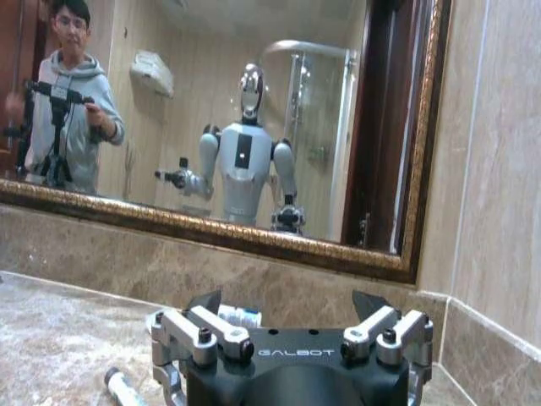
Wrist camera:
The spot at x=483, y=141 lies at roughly 599 millimeters from the camera.
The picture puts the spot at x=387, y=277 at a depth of 646 millimeters.
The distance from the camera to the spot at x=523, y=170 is 493 millimeters.
